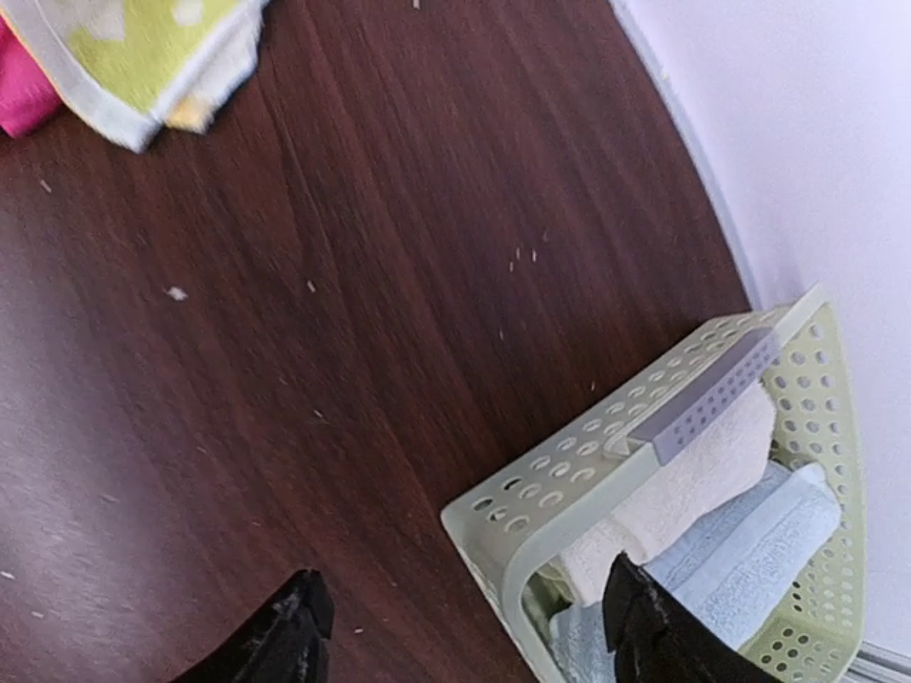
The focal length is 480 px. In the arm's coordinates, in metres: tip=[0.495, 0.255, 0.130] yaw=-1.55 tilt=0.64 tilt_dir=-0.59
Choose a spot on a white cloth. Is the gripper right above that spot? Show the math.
White cloth: at (722, 463)
Going straight down, the gripper lands at: (371, 497)
Gap right in the picture ≈ 0.134 m
Gap up in the picture ≈ 0.008 m
Picture right, in the arm's axes = (cos(yaw), sin(yaw)) = (cos(-1.55), sin(-1.55)) = (0.021, -1.000)
Picture up, in the arm's axes = (-sin(yaw), cos(yaw)) = (1.000, 0.021)
Move = gap right × picture right + gap up × picture up = 0.134 × (0.021, -1.000) + 0.008 × (1.000, 0.021) = (0.011, -0.134) m
Target = tip + move = (0.495, 0.255) + (0.011, -0.134) = (0.506, 0.121) m
Distance to move = √(0.011² + (-0.134)²) = 0.134 m
Lined up (within 0.02 m)? 0.134 ≥ 0.02, so no
